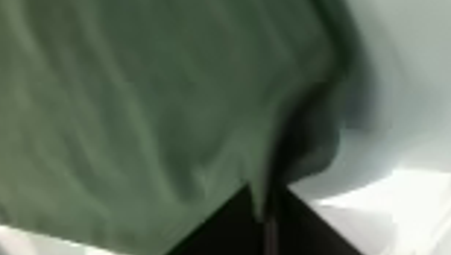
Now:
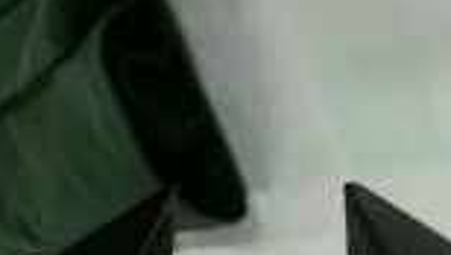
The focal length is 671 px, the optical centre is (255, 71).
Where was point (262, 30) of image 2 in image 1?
out of view
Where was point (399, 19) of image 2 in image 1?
out of view
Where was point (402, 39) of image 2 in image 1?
out of view
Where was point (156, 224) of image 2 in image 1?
on the gripper
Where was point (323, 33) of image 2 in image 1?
out of view
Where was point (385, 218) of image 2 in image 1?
on the gripper
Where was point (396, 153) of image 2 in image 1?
out of view
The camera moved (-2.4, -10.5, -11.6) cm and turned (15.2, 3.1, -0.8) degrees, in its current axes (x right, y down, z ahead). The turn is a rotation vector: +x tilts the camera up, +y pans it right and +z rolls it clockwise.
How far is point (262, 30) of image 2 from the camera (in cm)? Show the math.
Same point in image 1: out of view, so can't triangulate
Depth ≈ 26.1 cm
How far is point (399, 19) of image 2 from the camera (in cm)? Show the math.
Same point in image 1: out of view, so can't triangulate
Depth ≈ 22.2 cm
